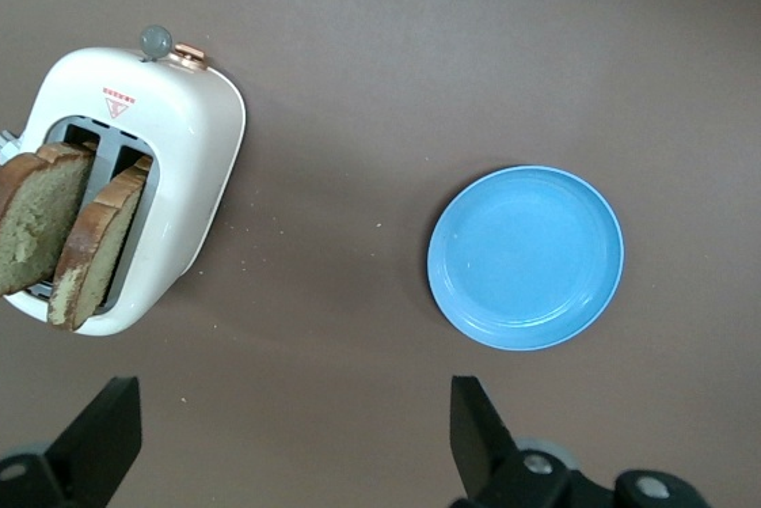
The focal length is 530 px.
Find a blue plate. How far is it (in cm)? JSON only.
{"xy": [527, 253], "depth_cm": 55.1}
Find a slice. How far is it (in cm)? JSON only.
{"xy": [26, 208], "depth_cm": 34.1}
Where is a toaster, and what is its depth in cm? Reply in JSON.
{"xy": [159, 103], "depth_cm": 37.3}
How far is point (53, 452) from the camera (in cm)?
11.5
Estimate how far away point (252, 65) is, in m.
0.53
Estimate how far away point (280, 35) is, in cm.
51.9
